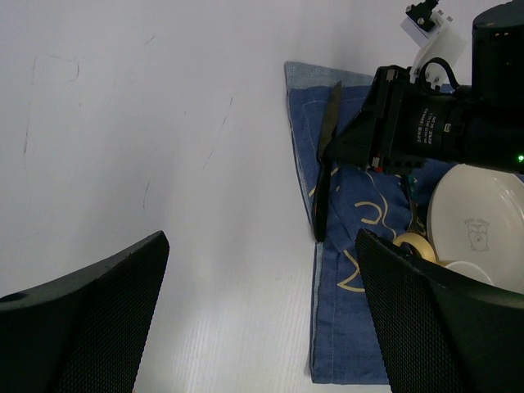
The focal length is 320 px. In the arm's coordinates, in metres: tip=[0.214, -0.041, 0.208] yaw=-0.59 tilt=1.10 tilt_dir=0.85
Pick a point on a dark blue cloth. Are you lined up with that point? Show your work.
Dark blue cloth: pixel (366, 200)
Where the gripper would land if lowered vertically: (217, 253)
Error right in the image ≈ 0.165 m
Error up in the image ≈ 0.060 m
Image right, in the arm's axes = (cos(yaw), sin(yaw)) = (cos(-0.59), sin(-0.59)) = (0.831, -0.556)
Image up, in the arm's axes = (-sin(yaw), cos(yaw)) = (0.556, 0.831)
Move = error right × image right + error up × image up = 0.165 × (0.831, -0.556) + 0.060 × (0.556, 0.831) = (0.170, -0.042) m
Goal = tip + move = (0.214, -0.041) + (0.170, -0.042) = (0.384, -0.083) m
Length of the move = √(0.170² + (-0.042)²) = 0.175 m
Lined up (within 0.02 m)? 0.175 ≥ 0.02, so no
